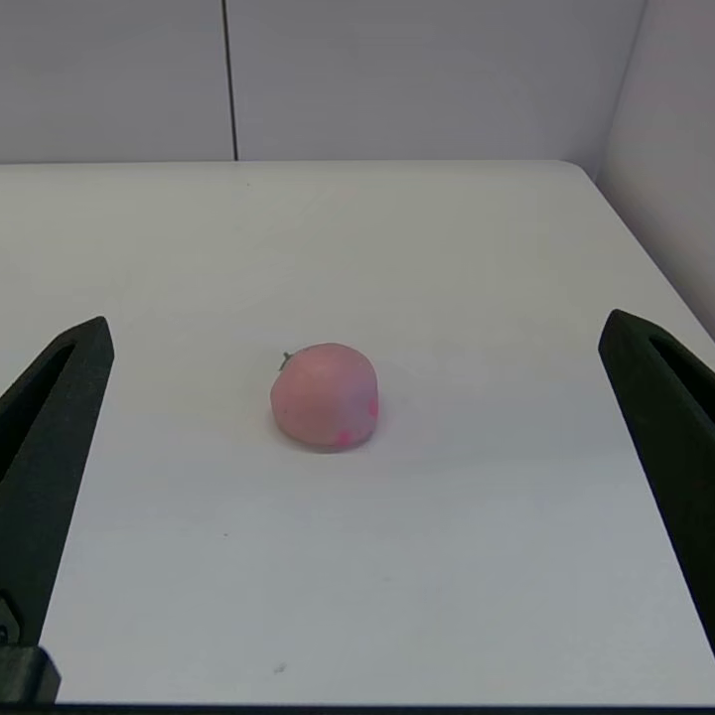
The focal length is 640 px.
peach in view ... true
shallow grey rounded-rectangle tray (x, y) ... not in view
